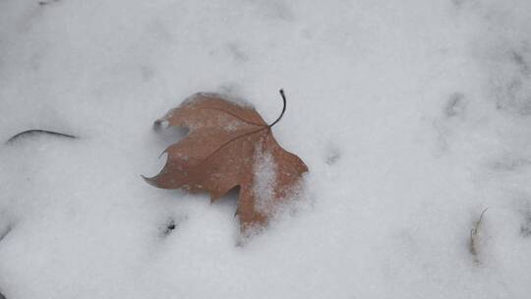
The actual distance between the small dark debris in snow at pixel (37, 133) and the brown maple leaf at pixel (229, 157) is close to 18.6 cm.
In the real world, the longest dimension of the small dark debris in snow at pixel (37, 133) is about 6.2 cm.
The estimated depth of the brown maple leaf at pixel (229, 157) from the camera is 67.1 cm.
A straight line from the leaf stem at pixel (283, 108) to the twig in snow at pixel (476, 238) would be 20.7 cm long.
